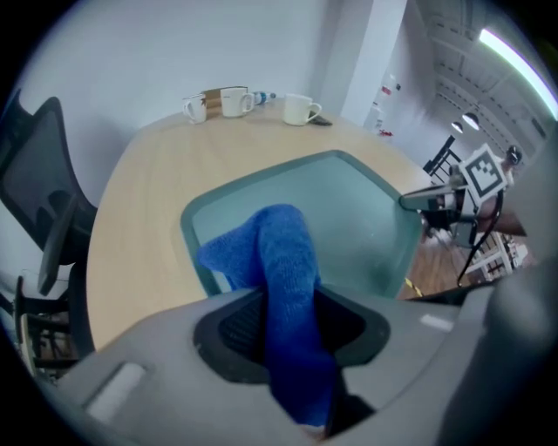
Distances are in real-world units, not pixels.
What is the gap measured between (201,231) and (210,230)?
0.43 inches

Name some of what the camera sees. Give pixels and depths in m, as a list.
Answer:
- tray (357, 201): 0.208 m
- cloth (280, 253): 0.097 m

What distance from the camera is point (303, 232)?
0.348 feet

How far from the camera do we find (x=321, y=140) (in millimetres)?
331

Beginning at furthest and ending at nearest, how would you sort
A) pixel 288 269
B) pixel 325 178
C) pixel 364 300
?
pixel 325 178
pixel 288 269
pixel 364 300

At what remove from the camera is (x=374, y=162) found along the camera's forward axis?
1.044 feet

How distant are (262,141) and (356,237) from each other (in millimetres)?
284

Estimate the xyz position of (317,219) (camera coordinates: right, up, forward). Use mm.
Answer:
(48, 3, 174)

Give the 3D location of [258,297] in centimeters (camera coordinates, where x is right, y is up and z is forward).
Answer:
(-1.6, -5.0, 7.8)

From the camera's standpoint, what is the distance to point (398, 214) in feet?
0.69

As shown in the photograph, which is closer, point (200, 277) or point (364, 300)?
point (364, 300)

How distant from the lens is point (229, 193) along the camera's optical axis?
0.18m

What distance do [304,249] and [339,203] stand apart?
0.438 feet

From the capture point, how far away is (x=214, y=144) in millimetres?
257

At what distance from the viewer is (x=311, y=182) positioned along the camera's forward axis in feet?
0.71

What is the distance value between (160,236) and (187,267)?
0.06m

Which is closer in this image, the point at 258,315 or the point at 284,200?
the point at 258,315

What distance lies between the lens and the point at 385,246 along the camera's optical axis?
165mm
